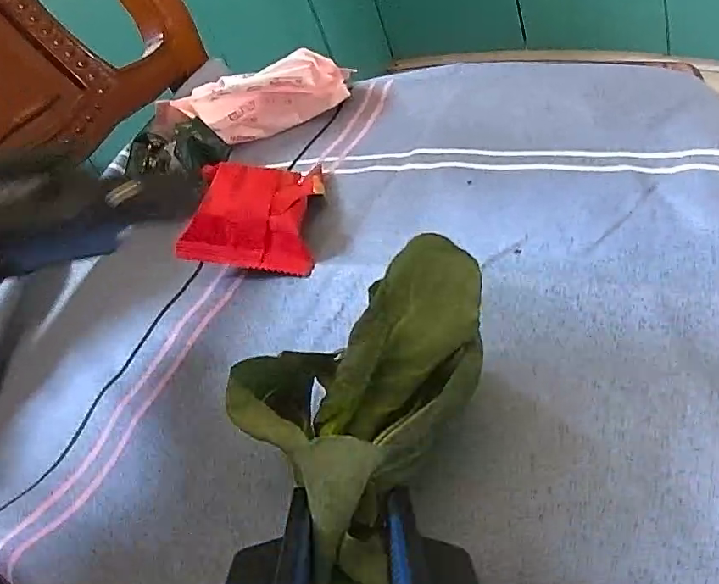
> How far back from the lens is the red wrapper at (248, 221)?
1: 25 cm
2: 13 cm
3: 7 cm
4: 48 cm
1: 25 cm
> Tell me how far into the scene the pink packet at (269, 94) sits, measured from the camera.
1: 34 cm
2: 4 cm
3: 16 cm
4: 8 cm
1: 34 cm
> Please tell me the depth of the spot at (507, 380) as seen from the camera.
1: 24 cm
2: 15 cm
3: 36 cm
2: 15 cm
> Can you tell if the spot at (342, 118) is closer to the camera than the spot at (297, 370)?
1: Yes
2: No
2: No
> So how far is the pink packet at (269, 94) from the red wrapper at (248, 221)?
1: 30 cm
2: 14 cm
2: 14 cm
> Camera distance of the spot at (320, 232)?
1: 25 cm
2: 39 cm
1: 25 cm
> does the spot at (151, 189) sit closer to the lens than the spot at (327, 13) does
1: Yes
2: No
1: Yes
